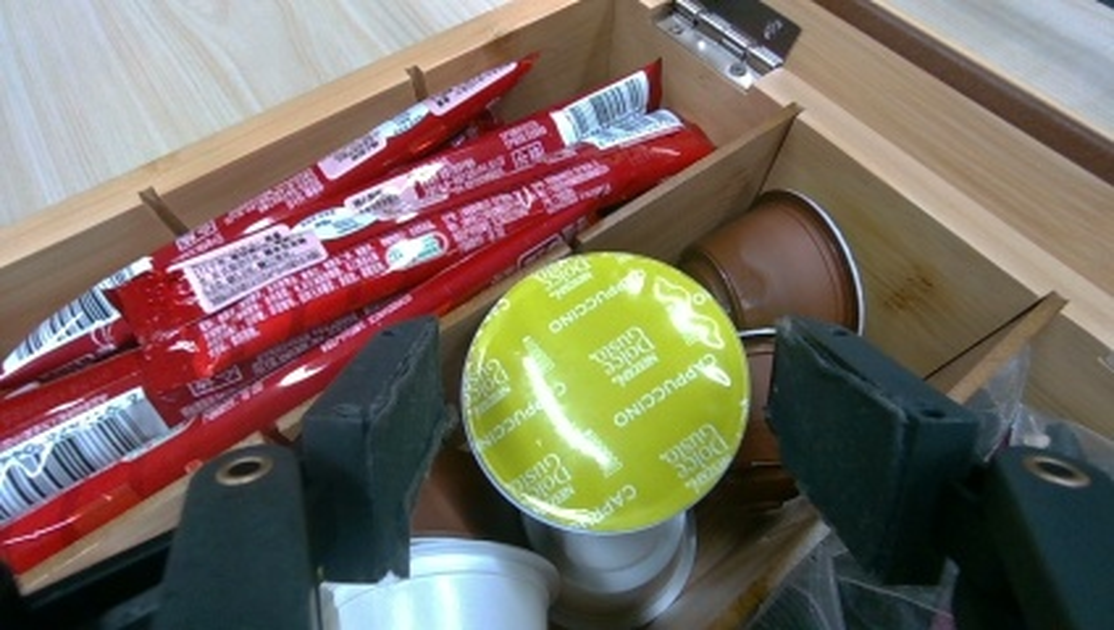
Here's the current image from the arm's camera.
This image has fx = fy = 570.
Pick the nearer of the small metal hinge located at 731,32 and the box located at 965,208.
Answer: The box.
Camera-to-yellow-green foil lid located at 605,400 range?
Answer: 10.3cm.
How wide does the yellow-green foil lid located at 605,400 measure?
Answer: 5.2cm.
